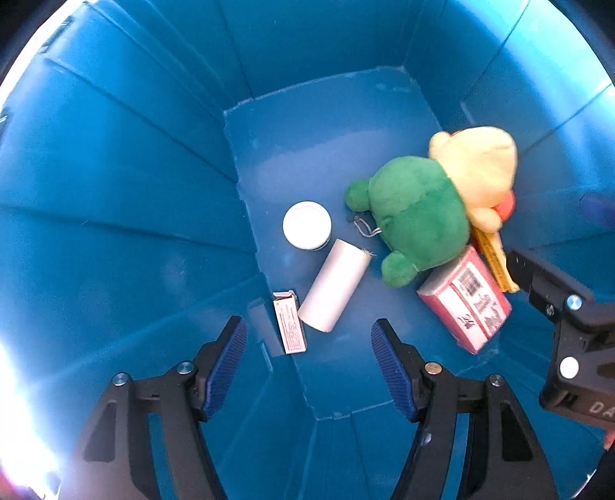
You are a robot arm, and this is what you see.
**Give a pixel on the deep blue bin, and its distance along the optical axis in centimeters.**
x=327, y=134, 26 centimetres

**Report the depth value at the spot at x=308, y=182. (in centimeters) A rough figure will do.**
26 centimetres

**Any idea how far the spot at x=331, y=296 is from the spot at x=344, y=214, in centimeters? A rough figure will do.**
9 centimetres

